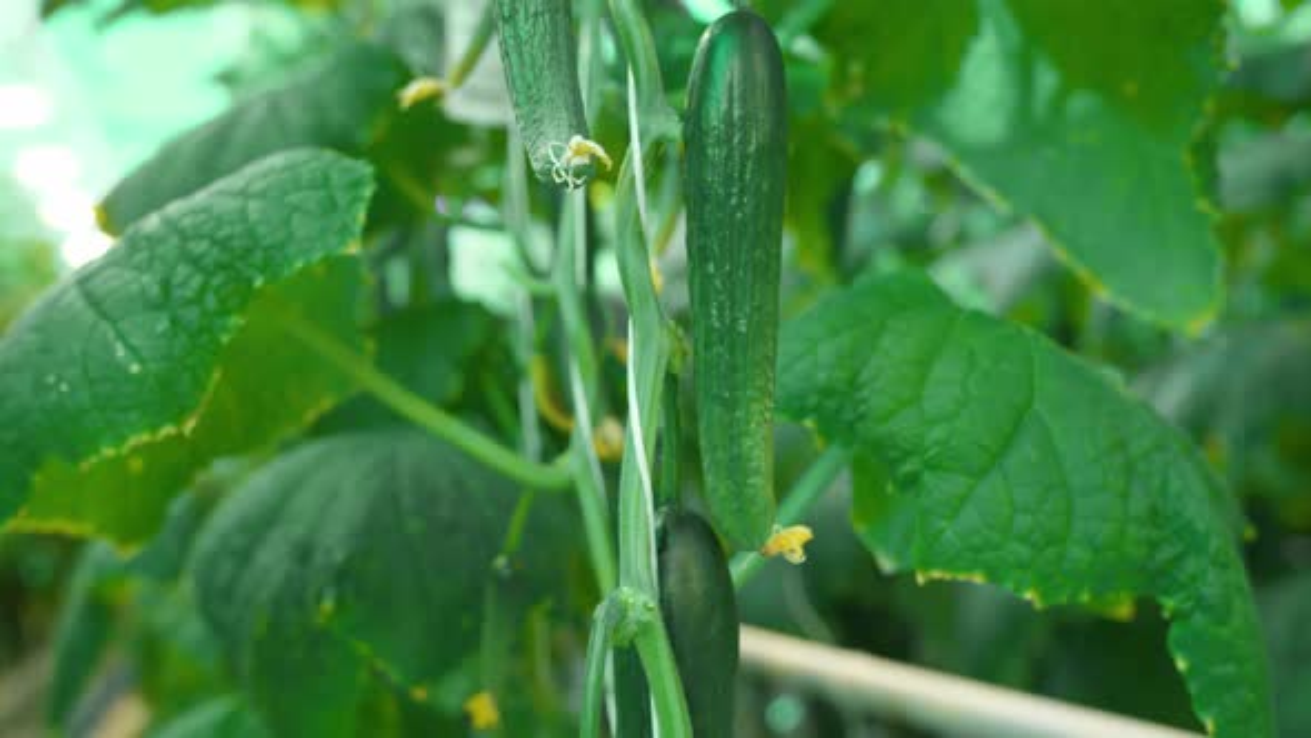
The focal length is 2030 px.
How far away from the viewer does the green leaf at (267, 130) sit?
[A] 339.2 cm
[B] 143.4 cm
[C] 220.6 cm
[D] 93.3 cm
[D]
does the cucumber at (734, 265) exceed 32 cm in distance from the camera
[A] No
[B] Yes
[B]
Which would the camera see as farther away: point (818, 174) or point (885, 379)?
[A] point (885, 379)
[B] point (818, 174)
[B]
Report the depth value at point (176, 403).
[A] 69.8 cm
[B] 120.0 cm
[A]
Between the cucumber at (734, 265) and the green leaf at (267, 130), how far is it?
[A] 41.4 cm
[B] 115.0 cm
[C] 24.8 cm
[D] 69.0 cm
[A]
